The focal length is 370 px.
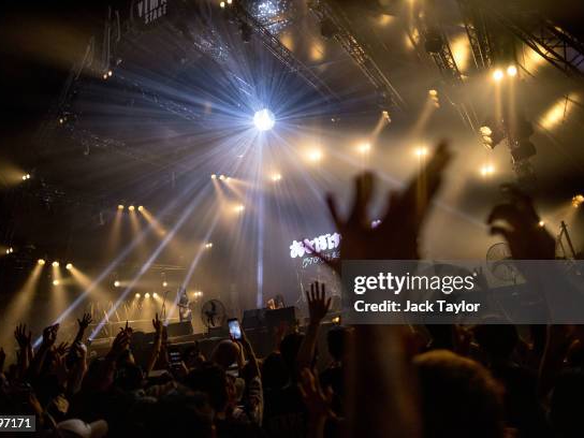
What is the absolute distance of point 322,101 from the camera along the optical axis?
11.1m

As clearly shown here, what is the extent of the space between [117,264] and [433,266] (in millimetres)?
14460

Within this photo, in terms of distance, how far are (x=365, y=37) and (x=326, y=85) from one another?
2.66 m

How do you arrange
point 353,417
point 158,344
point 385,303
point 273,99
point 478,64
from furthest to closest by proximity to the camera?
point 273,99 > point 478,64 > point 158,344 > point 385,303 > point 353,417

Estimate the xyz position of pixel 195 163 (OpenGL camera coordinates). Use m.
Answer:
(-3.66, 2.10, -14.10)

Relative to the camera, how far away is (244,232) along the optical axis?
711 inches

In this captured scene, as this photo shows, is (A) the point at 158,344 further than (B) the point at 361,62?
No

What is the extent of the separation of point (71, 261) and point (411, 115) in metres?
13.2

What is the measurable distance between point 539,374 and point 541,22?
632 cm

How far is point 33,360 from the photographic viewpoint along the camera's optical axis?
313cm

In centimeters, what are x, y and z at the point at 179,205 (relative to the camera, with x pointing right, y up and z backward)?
(-499, 60, -1647)

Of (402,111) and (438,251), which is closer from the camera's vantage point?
(402,111)

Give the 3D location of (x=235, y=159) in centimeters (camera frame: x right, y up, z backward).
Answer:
(-226, 238, -1489)

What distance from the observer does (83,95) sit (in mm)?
8863

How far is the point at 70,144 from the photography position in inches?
404

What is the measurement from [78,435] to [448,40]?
8.46m

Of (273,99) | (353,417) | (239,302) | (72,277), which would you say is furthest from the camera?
(239,302)

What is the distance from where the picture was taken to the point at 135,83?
8981 millimetres

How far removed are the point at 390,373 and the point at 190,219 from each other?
17.1 meters

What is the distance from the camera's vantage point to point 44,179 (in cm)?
1130

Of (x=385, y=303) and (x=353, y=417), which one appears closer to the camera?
(x=353, y=417)

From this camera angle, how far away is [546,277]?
5.39 ft

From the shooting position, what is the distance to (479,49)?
708 cm
